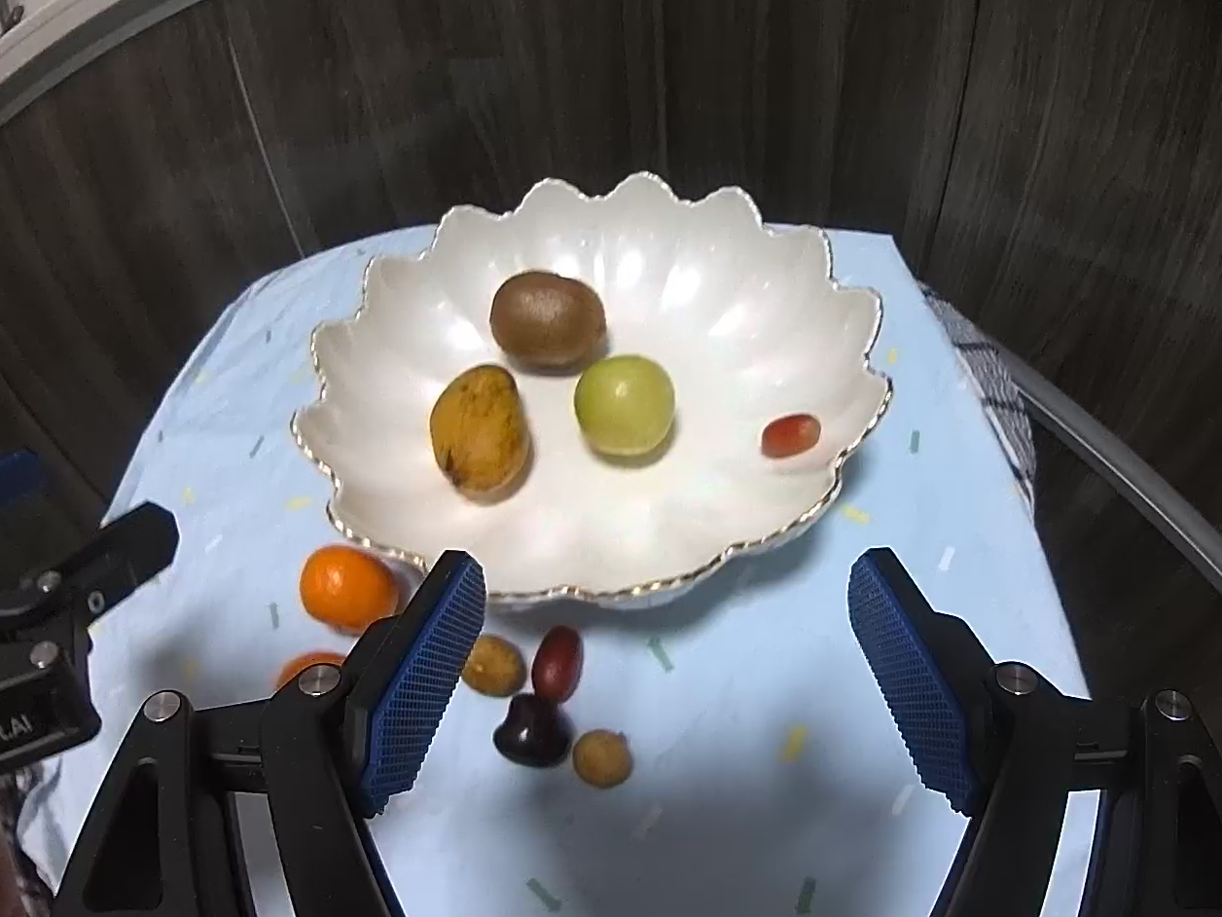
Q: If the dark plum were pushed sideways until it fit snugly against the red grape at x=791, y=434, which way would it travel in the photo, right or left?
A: right
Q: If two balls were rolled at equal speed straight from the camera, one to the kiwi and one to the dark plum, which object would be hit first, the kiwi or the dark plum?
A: the dark plum
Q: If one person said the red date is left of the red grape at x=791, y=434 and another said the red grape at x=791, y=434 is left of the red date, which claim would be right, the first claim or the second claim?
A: the first claim
